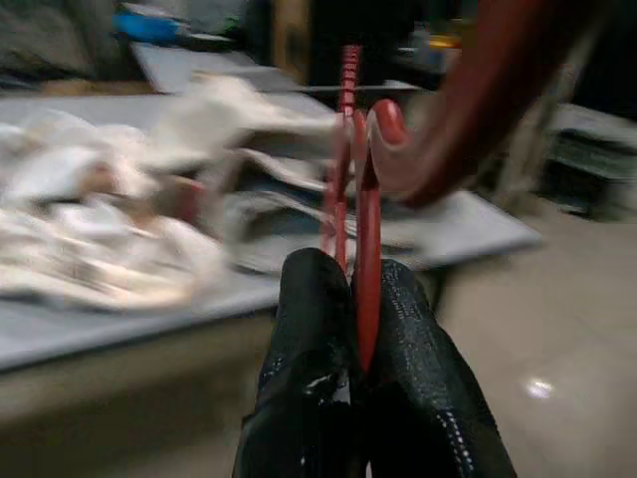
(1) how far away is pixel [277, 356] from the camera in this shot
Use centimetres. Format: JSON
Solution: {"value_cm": 6.3}
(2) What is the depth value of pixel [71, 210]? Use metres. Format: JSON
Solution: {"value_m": 0.338}
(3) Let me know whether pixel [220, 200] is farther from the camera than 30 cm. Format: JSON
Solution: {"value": true}
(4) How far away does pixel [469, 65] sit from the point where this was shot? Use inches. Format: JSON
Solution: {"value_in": 1.7}
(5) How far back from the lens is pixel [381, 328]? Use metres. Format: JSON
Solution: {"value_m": 0.068}
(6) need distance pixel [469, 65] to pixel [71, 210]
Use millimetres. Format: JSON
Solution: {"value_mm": 372}
